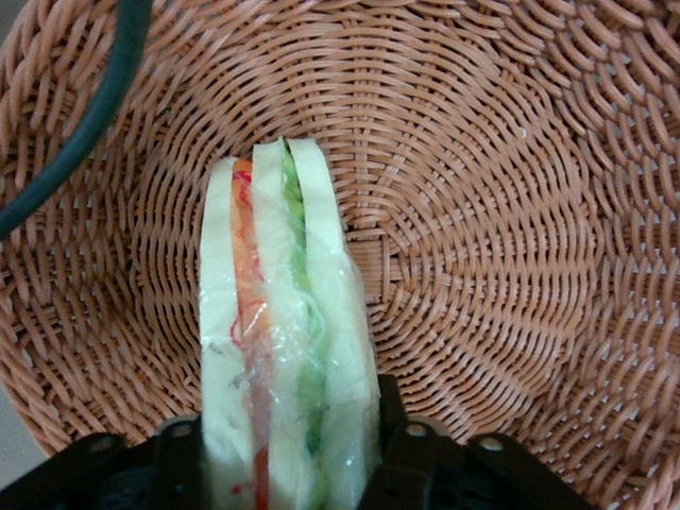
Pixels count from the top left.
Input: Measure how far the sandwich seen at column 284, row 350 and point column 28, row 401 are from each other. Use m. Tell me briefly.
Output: Somewhere around 0.128 meters.
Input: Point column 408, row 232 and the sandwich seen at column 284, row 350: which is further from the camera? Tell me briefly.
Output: Point column 408, row 232 lies farther out.
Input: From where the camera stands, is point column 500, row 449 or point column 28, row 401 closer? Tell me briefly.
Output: It's point column 500, row 449.
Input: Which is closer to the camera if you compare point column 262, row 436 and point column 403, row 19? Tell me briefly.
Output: The closer one is point column 262, row 436.
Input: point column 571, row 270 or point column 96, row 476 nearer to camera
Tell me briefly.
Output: Should be point column 96, row 476.
